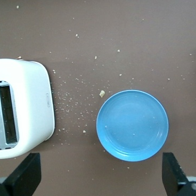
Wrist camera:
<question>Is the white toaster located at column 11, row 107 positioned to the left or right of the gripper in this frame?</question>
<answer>Looks like left.</answer>
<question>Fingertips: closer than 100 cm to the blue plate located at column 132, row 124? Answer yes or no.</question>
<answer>Yes.</answer>
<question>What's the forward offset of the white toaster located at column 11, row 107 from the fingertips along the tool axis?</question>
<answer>29.7 cm in the pointing direction.</answer>
